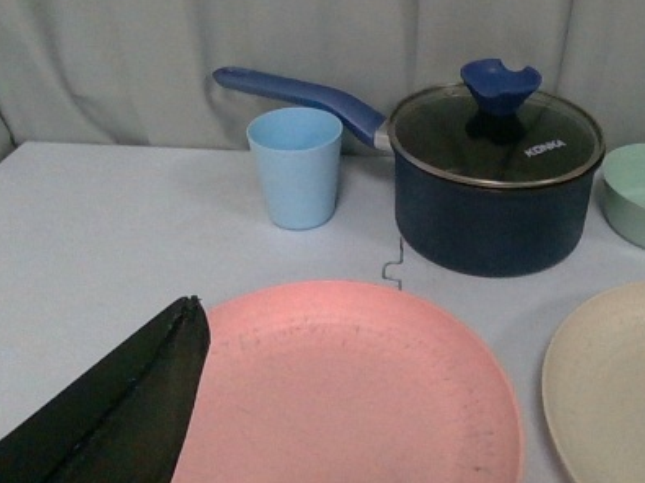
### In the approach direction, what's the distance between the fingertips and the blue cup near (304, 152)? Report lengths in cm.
The blue cup near (304, 152) is 36.1 centimeters ahead.

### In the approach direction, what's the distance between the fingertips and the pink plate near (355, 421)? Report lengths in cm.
The pink plate near (355, 421) is 18.1 centimeters ahead.

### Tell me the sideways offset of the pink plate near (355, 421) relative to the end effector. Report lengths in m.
Best guess: 0.035 meters left.

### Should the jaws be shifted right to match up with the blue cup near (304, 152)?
no

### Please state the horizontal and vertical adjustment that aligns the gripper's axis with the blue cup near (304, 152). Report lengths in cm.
It's 8.1 centimeters left and 17.1 centimeters down in the gripper's frame.

